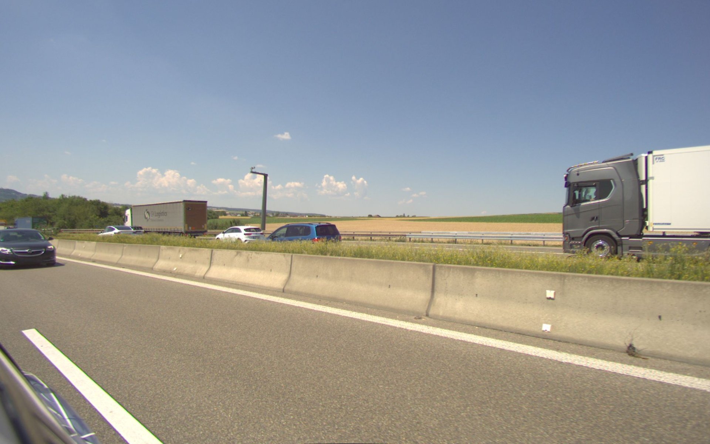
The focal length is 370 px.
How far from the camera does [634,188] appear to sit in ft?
45.2

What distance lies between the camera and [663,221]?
13449 mm

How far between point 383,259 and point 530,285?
10.0ft

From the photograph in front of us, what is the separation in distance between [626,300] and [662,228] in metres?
12.2

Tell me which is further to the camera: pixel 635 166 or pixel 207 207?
pixel 207 207

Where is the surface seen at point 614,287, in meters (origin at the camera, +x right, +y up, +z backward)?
(3.13, -0.76, -4.36)

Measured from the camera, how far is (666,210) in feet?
43.2

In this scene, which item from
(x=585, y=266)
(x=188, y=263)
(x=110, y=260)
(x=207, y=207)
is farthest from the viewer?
(x=207, y=207)

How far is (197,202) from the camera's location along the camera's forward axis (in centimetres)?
3797

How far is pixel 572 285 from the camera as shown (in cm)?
458

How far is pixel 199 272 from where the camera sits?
10.5 m

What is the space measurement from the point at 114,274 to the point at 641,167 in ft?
61.6

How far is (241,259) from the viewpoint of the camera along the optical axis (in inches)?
369

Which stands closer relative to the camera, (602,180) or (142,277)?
(142,277)

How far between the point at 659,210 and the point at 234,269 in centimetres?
1494

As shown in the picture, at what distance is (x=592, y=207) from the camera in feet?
48.1

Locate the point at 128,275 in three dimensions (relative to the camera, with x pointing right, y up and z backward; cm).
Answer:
(-692, -168, -1157)

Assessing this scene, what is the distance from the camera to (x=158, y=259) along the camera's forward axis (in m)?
12.6

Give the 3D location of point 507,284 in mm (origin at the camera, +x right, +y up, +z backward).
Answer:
(2185, -852, -5096)

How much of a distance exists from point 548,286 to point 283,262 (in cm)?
533

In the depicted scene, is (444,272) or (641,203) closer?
(444,272)

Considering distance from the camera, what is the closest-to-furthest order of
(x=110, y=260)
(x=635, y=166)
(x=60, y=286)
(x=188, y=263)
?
(x=60, y=286) < (x=188, y=263) < (x=635, y=166) < (x=110, y=260)

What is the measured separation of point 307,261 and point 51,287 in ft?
23.1
